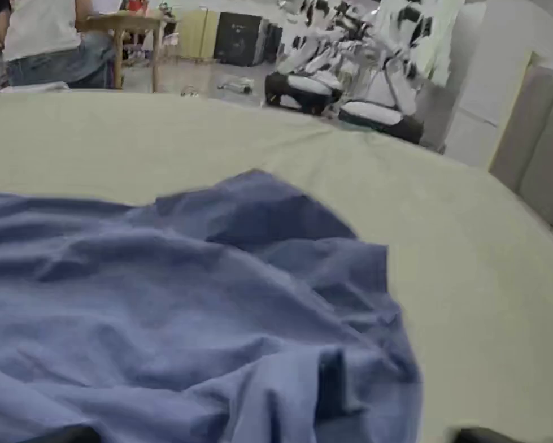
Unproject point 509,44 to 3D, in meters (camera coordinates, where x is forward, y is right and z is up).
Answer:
(1.953, 1.864, 1.546)

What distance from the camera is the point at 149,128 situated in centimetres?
49.7

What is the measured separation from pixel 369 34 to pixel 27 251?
2.581 meters

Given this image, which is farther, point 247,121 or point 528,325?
point 247,121

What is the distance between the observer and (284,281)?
202 millimetres

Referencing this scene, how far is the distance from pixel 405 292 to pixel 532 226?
17.40 inches

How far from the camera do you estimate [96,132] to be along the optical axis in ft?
1.498

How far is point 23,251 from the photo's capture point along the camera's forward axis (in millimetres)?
185

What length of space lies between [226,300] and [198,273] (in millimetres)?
26

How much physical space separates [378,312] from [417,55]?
2850mm

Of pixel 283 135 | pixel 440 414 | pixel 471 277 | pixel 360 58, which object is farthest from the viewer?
pixel 360 58

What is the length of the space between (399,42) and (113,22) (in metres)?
1.945

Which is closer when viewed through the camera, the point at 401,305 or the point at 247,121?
the point at 401,305

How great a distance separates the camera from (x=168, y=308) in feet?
0.603

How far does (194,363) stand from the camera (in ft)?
0.581

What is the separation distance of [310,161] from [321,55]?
3.292 m

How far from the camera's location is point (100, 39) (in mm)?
1238

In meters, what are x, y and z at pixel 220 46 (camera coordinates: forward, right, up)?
(6.723, -1.275, 4.069)

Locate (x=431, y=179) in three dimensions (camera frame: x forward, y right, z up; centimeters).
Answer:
(54.5, 28.2, 8.4)

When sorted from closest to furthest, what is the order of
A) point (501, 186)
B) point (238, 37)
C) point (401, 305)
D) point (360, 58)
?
point (401, 305)
point (501, 186)
point (360, 58)
point (238, 37)

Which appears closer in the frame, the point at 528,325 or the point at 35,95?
the point at 528,325

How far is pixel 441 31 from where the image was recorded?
2.645 m

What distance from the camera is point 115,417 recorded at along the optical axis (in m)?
0.137
